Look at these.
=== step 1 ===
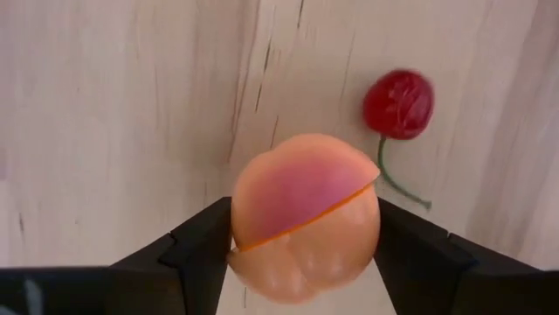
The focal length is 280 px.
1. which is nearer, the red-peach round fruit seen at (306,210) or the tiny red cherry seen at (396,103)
the red-peach round fruit
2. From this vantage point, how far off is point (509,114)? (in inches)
about 4.8 in
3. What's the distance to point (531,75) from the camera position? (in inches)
about 4.7 in
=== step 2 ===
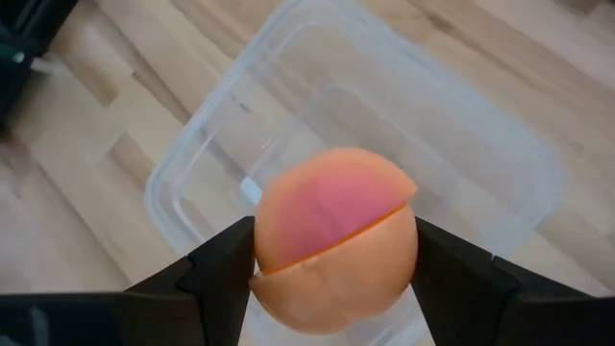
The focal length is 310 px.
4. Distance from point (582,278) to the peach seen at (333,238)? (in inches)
about 8.3 in
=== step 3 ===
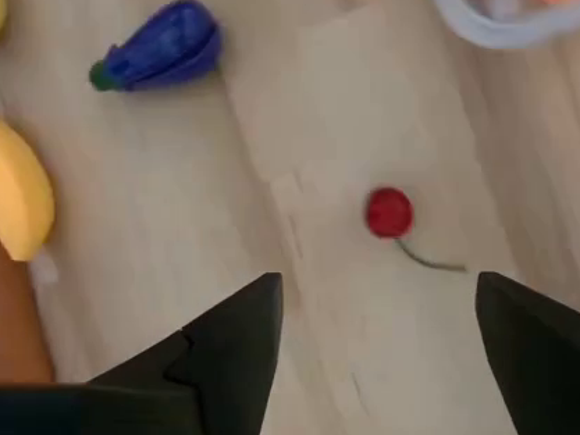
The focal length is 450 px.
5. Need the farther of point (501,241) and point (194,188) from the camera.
point (194,188)
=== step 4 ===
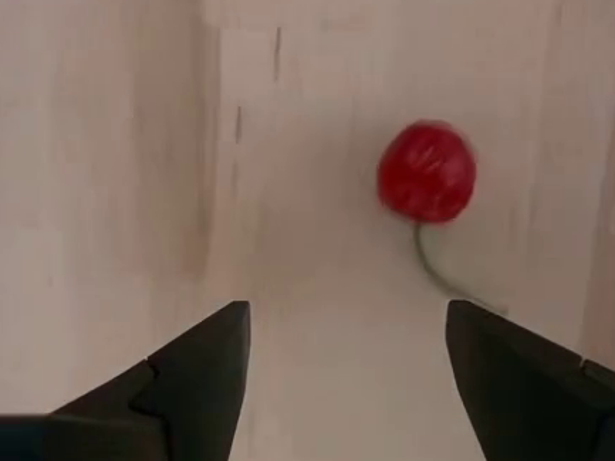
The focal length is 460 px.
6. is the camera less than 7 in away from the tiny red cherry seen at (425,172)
yes
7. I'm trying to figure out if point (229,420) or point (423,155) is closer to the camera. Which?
point (229,420)
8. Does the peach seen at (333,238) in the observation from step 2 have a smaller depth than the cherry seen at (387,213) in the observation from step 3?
yes
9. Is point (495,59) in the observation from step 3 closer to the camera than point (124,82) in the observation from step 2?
yes
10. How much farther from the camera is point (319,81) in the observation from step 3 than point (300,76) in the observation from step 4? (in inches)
4.3 in
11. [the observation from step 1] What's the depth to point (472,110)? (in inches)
about 4.8 in
